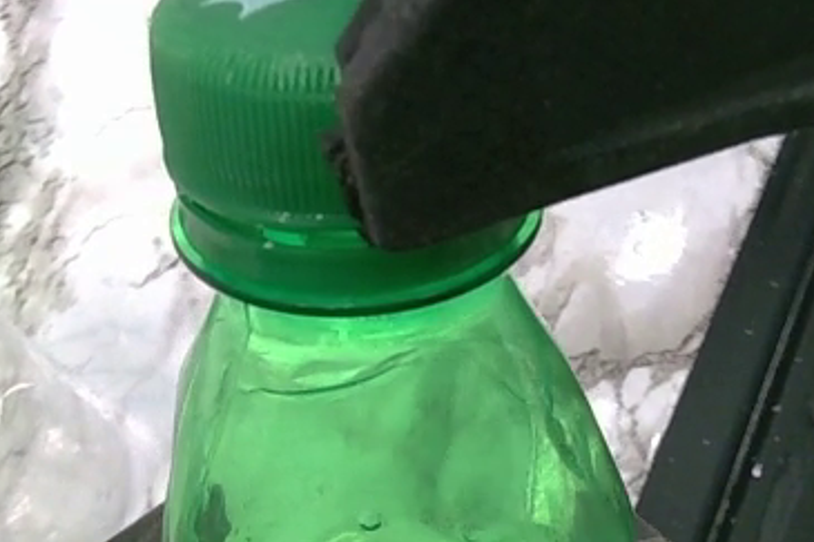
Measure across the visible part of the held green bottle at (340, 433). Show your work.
Physical span ≈ 4.7 cm
Opposite edges: (174, 435), (600, 430)
Apparent span = √((600 - 174)² + (435 - 430)²) = 426 px
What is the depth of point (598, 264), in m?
0.338
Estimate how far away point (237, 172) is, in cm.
6.4
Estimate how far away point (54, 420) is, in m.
0.225
